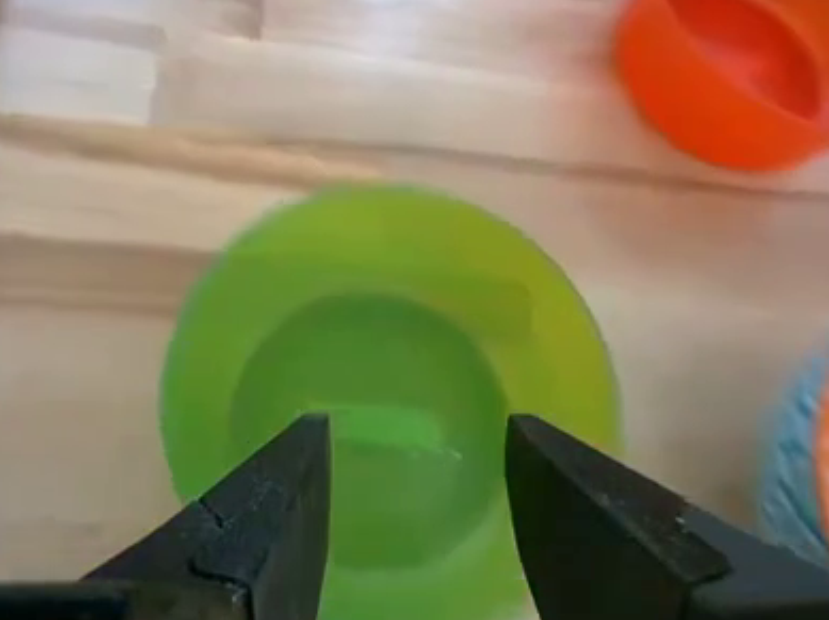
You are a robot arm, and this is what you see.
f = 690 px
1. Which way is the green bowl at [386, 314] from the fingertips, left or right, and how far, in metres? Use signs: + is right.
-0.001
2. Camera distance of the green bowl at [386, 314], in metres?
0.226
